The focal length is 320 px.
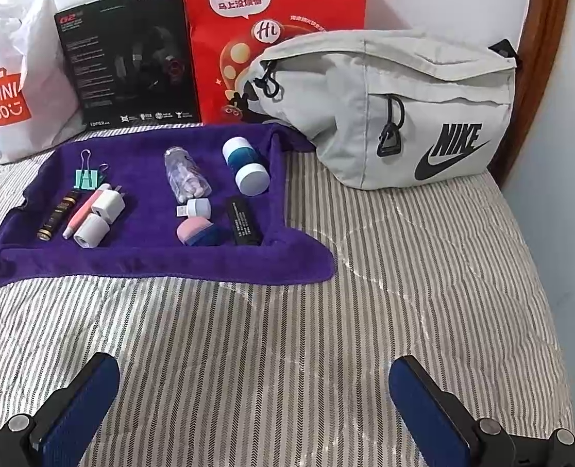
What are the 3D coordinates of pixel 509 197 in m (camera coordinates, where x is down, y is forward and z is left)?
(-0.086, 0.543, -0.467)

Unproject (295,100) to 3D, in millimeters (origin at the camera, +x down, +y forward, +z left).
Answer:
(-148, 332, -11)

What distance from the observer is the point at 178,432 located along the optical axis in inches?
7.66

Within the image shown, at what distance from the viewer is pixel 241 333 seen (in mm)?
256

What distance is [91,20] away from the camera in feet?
1.037

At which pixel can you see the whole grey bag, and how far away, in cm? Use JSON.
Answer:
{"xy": [398, 110], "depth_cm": 30.0}

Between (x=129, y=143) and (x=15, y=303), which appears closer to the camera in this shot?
(x=15, y=303)

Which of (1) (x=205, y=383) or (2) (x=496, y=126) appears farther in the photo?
(2) (x=496, y=126)

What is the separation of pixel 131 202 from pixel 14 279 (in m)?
0.177

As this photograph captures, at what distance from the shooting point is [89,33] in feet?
1.089

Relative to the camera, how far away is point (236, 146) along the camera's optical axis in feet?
1.185

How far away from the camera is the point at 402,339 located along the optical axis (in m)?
0.257

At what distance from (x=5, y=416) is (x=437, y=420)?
1.122 feet

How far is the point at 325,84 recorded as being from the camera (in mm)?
324

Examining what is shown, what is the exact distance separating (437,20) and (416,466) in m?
0.609

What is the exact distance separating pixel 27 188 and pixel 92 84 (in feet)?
0.663

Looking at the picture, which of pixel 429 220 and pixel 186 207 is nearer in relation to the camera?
pixel 186 207

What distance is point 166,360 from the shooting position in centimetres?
23.3
